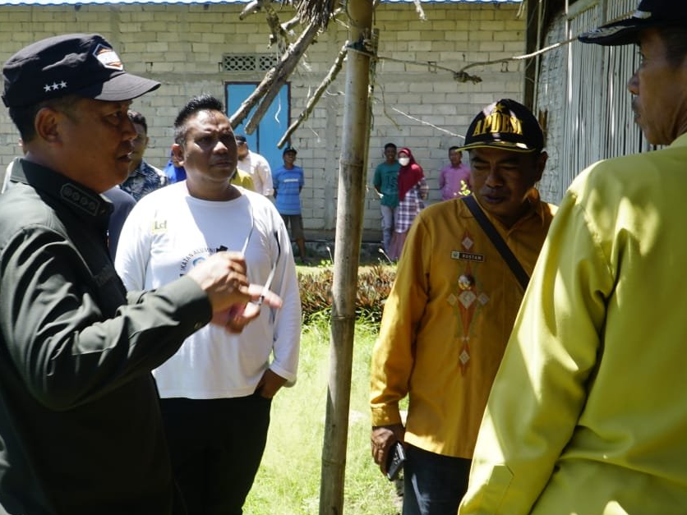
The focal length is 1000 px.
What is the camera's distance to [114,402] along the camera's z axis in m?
2.24

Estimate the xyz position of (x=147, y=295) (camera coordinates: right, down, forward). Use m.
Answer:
(-0.41, 0.08, 2.08)

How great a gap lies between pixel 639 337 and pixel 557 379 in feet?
0.54

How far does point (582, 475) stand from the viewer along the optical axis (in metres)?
1.87

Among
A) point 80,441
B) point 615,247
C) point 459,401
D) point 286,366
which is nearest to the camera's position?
point 615,247

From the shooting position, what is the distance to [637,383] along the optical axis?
1838 mm

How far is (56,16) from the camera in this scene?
1576cm

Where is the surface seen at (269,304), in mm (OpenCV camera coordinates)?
(-158, 100, 2137)

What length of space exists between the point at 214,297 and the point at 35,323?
363 mm

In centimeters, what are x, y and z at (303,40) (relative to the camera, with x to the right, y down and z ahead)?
(-15, -81, 374)

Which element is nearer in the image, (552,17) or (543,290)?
(543,290)

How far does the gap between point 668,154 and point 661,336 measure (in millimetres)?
336

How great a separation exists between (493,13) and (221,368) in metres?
12.9

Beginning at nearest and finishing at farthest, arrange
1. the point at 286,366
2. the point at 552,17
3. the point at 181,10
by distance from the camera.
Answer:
the point at 286,366 < the point at 552,17 < the point at 181,10

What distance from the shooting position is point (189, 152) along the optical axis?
3.94 meters

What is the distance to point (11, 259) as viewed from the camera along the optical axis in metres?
2.07

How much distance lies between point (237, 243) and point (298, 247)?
11.8m

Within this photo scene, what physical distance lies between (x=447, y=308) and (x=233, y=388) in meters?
0.93

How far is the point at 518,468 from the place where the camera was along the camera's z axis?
74.7 inches

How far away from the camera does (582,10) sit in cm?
565

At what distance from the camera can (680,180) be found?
1833 millimetres

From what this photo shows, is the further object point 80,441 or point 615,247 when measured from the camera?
point 80,441

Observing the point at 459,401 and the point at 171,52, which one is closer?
the point at 459,401
